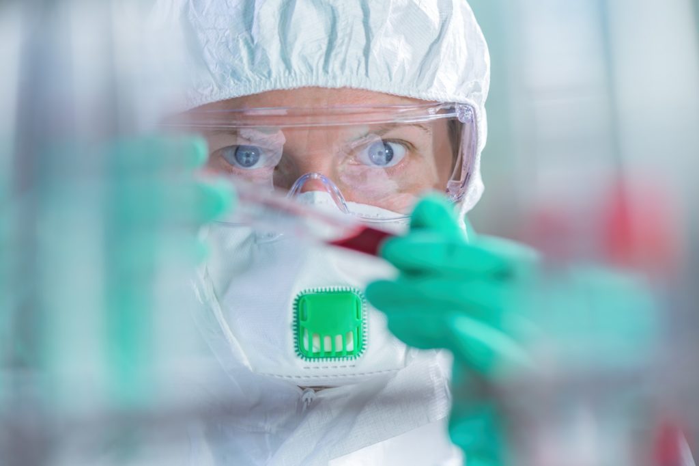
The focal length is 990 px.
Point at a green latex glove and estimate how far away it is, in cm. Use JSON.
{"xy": [151, 241], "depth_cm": 42.1}
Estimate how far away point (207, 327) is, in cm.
49.9
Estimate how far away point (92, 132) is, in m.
0.438
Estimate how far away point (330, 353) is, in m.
0.471
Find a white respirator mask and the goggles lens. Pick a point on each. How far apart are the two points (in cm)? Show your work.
White respirator mask: pixel (300, 304), depth ≈ 47.2 cm
Goggles lens: pixel (346, 150), depth ≈ 49.2 cm
Gap across the image ≈ 7.8 cm
Depth gap = 49.2 - 47.2 = 2.0 cm
Straight-line distance = √(gap across the image² + depth gap²) = √(7.8² + 2.0²) = 8.1 cm
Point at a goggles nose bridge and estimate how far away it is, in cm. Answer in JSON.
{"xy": [319, 186], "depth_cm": 47.9}
